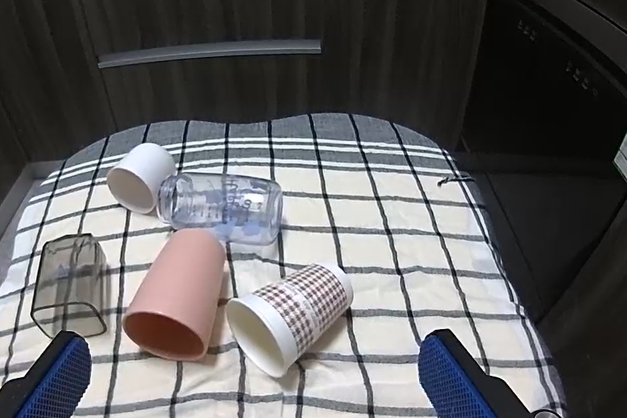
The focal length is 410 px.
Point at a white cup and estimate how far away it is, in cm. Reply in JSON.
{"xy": [141, 176], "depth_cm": 44.8}
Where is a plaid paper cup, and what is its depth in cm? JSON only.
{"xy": [291, 314], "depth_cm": 31.0}
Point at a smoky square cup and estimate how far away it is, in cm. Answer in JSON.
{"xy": [70, 286], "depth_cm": 34.9}
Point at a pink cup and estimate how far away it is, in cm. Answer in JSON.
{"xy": [175, 293], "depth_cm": 32.5}
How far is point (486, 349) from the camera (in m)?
0.33
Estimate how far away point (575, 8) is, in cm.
45.1
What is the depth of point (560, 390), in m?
0.27
